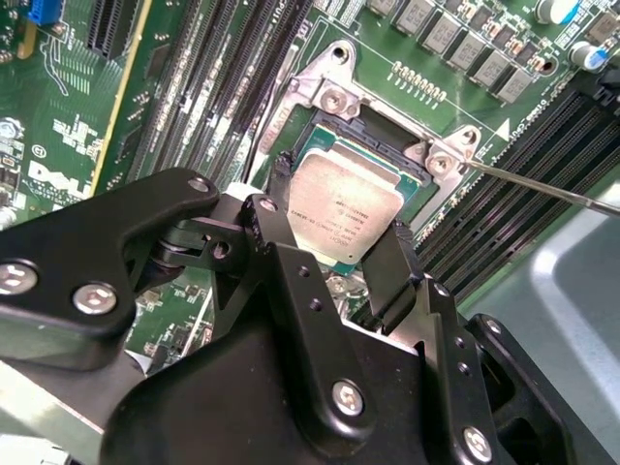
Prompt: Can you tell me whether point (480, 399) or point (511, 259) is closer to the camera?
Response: Point (480, 399), I think.

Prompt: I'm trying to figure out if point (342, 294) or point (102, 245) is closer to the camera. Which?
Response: Looks like point (102, 245).

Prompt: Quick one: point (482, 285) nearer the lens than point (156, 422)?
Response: No

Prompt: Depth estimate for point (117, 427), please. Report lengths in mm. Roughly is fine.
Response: 53 millimetres or so.

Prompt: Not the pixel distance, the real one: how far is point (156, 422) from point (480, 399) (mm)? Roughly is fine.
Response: Looks like 64 millimetres.

